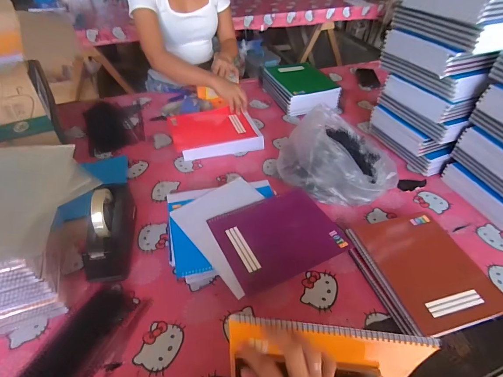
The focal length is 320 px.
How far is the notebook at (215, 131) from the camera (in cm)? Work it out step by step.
Edge pixels: (172, 140), (257, 126)
True span: about 27.6 cm
Span in pixels = sqrt((257 - 172)^2 + (140 - 126)^2) = 86 px
Depth = focal length * true span / span in pixels = 320 * 27.6 / 86 = 102.7 cm
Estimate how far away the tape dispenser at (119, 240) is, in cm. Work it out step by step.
Edge pixels: (115, 184), (104, 281)
True span: about 20.9 cm
Span in pixels = sqrt((115 - 104)^2 + (281 - 184)^2) = 98 px
Depth = focal length * true span / span in pixels = 320 * 20.9 / 98 = 68.2 cm
